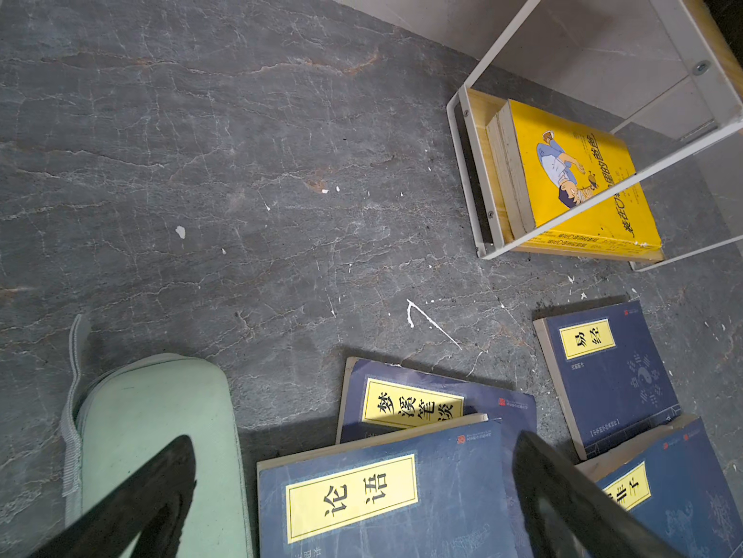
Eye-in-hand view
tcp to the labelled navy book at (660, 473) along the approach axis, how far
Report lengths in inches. 5.2 in forward.
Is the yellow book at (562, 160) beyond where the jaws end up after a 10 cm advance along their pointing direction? Yes
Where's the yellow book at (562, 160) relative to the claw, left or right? Right, judging by the image.
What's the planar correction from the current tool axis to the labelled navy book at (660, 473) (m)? Go 0.299 m right and 0.216 m down.
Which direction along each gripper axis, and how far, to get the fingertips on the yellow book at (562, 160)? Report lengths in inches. Shift 9.4 in right, 1.2 in up and 12.3 in forward.
